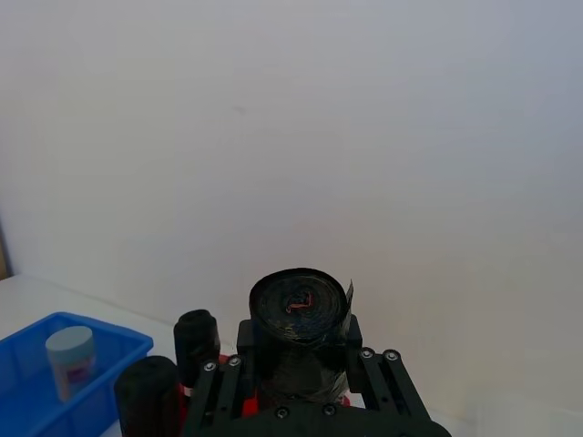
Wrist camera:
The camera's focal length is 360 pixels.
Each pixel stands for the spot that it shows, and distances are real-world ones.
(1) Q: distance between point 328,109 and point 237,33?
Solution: The distance is about 14.4 cm.
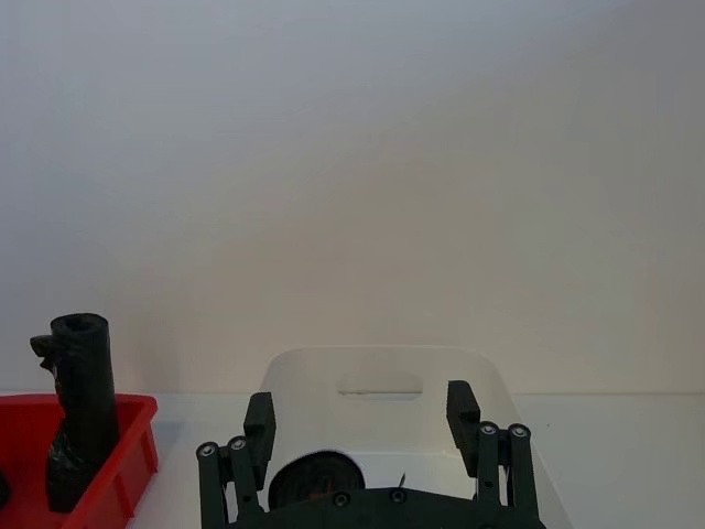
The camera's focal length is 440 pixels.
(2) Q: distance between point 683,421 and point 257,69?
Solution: The distance is about 55.3 cm.
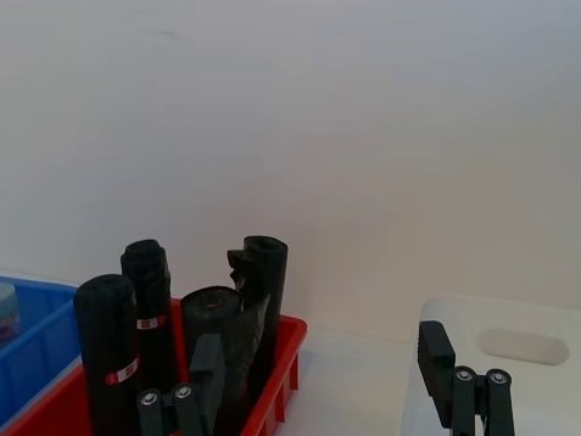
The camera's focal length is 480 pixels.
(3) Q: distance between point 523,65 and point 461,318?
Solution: The distance is about 25.1 cm.
